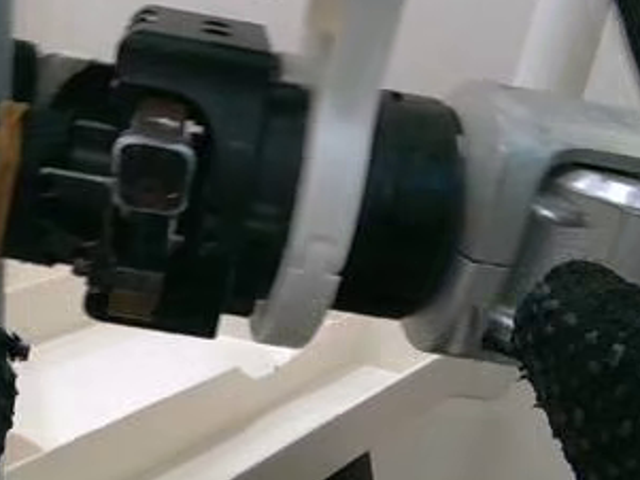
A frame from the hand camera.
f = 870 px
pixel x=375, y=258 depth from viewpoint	6.2 in
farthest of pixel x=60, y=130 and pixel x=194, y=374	pixel x=194, y=374
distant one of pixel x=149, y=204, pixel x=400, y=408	pixel x=400, y=408
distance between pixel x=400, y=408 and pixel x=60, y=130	11.1 in
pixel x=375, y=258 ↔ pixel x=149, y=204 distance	1.7 in
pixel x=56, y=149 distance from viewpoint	5.3 in
